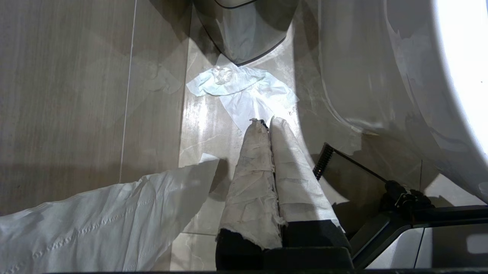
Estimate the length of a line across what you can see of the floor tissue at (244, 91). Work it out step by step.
Real span ≈ 13.7 cm
Endpoints: (228, 113), (262, 70)
Apparent span = √((262 - 228)² + (113 - 70)²) = 55 px
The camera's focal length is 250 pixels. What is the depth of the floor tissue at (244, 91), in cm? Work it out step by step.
Distance = focal length · real span / apparent span = 250 · 13.7 / 55 = 62.3 cm
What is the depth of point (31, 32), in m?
0.20
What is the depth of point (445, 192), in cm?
61.1
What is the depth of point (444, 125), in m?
0.23
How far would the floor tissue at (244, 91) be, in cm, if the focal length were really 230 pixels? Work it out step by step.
Distance = focal length · real span / apparent span = 230 · 13.7 / 55 = 57.3 cm
